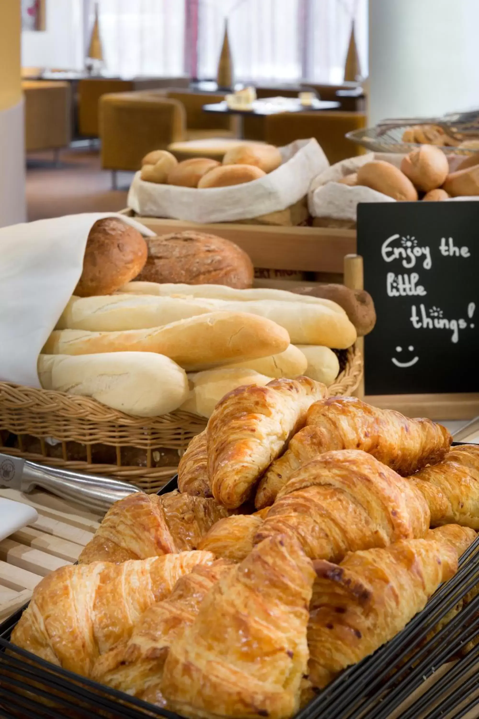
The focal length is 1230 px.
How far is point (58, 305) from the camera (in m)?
1.338
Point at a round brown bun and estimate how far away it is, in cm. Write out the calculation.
Position in the image: (197, 260)
Edge pixels: (148, 256), (253, 267)
Size in pixels = sqrt((253 - 148)^2 + (267 - 256)^2) = 106 px
True size: about 13.1 cm
Depth = focal length * true size / size in pixels = 1230 * 13.1 / 106 = 152.0 cm
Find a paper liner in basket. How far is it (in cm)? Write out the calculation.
Position in the image: (234, 195)
Edge pixels: (135, 211), (327, 165)
Size in pixels = sqrt((327 - 135)^2 + (211 - 165)^2) = 197 px
True size: about 28.5 cm
Depth = focal length * true size / size in pixels = 1230 * 28.5 / 197 = 177.9 cm
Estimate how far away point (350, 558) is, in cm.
87.4
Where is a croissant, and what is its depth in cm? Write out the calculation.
Position in the image: (96, 606)
Edge pixels: (17, 645), (208, 551)
Size in pixels = sqrt((208 - 17)^2 + (645 - 551)^2) = 213 px
True size: about 15.3 cm
Depth = focal length * true size / size in pixels = 1230 * 15.3 / 213 = 88.4 cm
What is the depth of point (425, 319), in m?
1.550
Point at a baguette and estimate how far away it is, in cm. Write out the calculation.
Position in the image: (182, 308)
Edge pixels: (66, 310), (352, 325)
Size in pixels = sqrt((352 - 66)^2 + (325 - 310)^2) = 286 px
True size: about 31.3 cm
Depth = focal length * true size / size in pixels = 1230 * 31.3 / 286 = 134.6 cm
